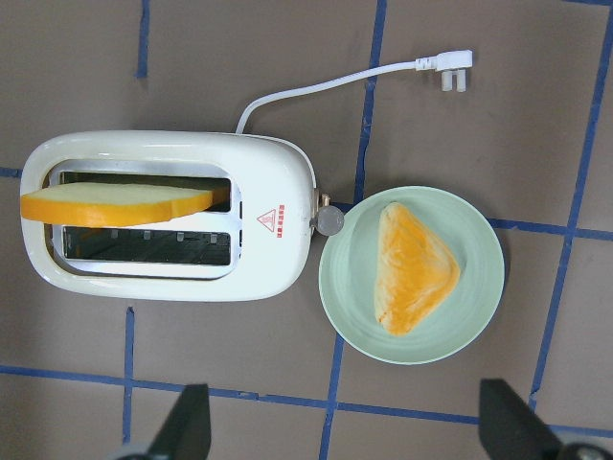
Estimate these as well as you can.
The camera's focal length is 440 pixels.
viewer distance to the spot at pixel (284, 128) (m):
0.475
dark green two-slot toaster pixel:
Can't see any dark green two-slot toaster.
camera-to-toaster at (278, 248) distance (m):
0.337
